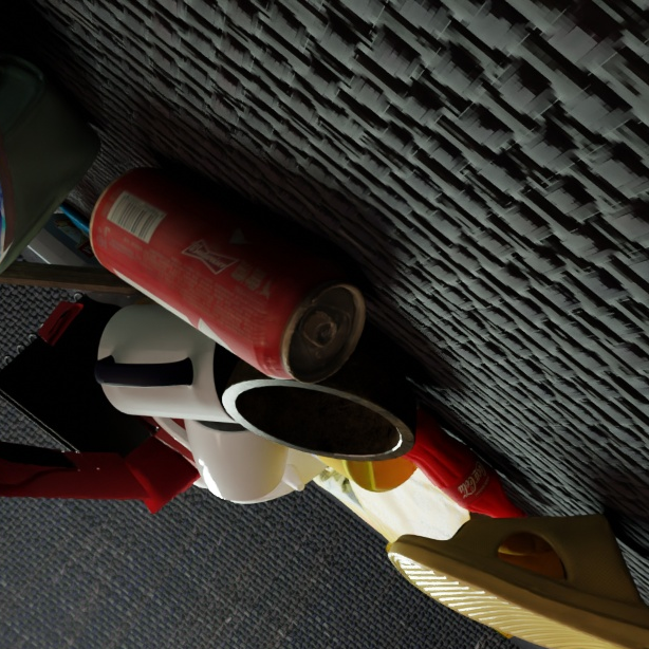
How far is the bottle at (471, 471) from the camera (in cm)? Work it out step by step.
Opposite edges: (416, 417), (524, 516)
Physical size ≈ 10.1 cm
Size in the image = √((524 - 416)² + (516 - 417)²) = 147 px
Focal length ≈ 970 px
Distance from the camera = focal length · physical size / size in the image = 970 · 10.1 / 147 = 66.6 cm
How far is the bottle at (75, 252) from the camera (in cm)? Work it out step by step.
Opposite edges: (52, 217), (148, 302)
Physical size ≈ 13.9 cm
Size in the image = √((148 - 52)² + (302 - 217)²) = 128 px
Distance from the camera = focal length · physical size / size in the image = 970 · 13.9 / 128 = 105.3 cm
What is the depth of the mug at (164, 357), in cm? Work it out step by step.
Opposite edges: (94, 367), (216, 368)
Physical size ≈ 8.2 cm
Size in the image = √((216 - 94)² + (368 - 367)²) = 122 px
Distance from the camera = focal length · physical size / size in the image = 970 · 8.2 / 122 = 65.2 cm
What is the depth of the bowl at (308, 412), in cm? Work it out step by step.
Opposite edges: (245, 428), (402, 375)
Physical size ≈ 10.4 cm
Size in the image = √((402 - 245)² + (428 - 375)²) = 166 px
Distance from the camera = focal length · physical size / size in the image = 970 · 10.4 / 166 = 60.8 cm
